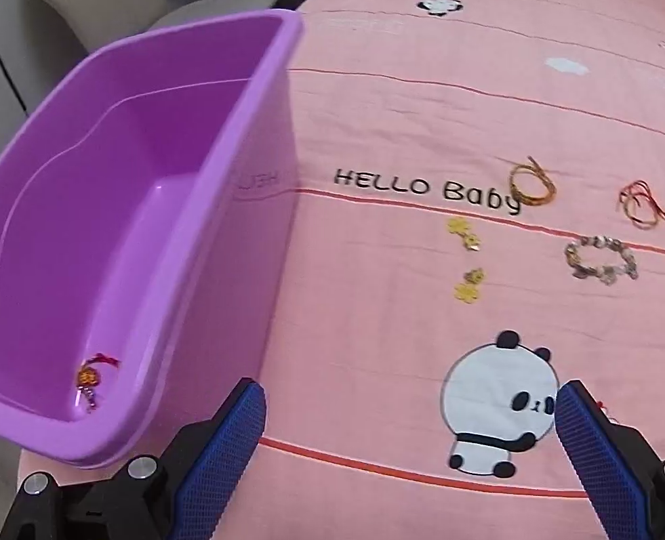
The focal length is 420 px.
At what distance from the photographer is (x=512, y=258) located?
1.170 feet

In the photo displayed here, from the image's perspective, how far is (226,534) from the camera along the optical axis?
26.2cm

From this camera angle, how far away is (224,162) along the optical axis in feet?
0.660

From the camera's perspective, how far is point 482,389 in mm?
294

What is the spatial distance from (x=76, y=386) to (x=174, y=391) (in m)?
0.242

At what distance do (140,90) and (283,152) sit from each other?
0.193m

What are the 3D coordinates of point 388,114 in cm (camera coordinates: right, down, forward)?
(6.5, -19.6, 49.6)

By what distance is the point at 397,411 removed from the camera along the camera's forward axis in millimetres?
296

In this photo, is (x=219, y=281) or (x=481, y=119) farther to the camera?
(x=481, y=119)

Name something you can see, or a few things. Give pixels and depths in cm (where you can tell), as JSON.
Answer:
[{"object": "red bracelet", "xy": [90, 376]}, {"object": "purple tub", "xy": [235, 199]}, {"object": "pink bed", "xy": [649, 91], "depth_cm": 50.2}]

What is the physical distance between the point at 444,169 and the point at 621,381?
0.924 feet

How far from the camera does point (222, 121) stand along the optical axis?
0.409m

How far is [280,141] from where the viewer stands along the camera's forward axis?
338 mm

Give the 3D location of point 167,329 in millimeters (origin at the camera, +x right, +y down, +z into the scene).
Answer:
(-67, 23, 156)

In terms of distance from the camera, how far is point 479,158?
0.434 meters

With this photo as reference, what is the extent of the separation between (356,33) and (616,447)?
0.739m

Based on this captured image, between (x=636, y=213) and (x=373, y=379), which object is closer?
(x=373, y=379)

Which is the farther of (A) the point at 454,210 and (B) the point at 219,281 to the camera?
(A) the point at 454,210
